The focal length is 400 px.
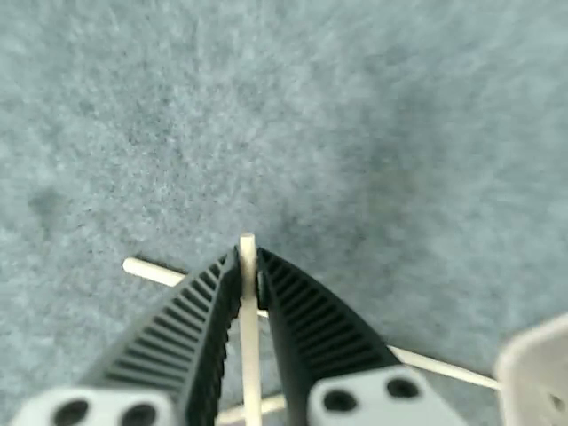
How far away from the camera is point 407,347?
18.9cm

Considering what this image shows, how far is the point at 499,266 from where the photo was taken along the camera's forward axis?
0.634 ft

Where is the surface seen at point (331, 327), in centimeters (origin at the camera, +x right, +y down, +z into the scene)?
(1.2, 2.7, 9.5)

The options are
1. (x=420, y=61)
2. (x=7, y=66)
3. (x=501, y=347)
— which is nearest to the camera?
(x=7, y=66)

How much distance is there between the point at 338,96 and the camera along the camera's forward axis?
160mm

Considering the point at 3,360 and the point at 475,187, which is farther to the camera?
the point at 475,187

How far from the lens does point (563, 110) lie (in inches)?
7.28

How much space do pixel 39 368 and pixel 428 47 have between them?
0.20 m

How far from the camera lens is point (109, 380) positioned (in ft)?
0.26

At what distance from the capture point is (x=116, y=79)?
0.14 m

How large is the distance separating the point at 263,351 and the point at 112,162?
3.84 inches

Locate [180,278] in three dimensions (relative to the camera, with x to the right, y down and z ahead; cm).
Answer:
(-4.0, 2.5, 15.6)

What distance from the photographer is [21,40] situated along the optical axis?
0.13 meters

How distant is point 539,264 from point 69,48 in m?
0.22

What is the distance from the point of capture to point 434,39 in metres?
0.16

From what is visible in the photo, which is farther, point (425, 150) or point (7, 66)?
point (425, 150)

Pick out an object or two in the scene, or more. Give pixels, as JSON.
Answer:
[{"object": "single chopstick", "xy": [252, 355]}]

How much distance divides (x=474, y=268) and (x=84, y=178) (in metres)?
0.17
